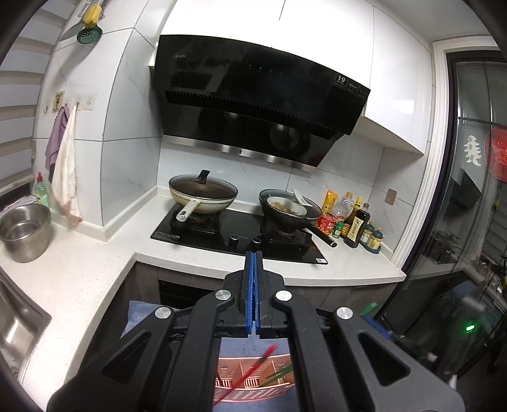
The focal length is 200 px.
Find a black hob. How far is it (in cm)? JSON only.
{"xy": [234, 241], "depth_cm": 76.5}
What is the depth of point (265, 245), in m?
0.840
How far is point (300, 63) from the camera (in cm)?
57.1
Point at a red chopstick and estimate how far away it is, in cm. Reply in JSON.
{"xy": [272, 348], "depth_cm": 40.8}
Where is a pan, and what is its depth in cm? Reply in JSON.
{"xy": [203, 193], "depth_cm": 78.3}
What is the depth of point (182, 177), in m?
0.865
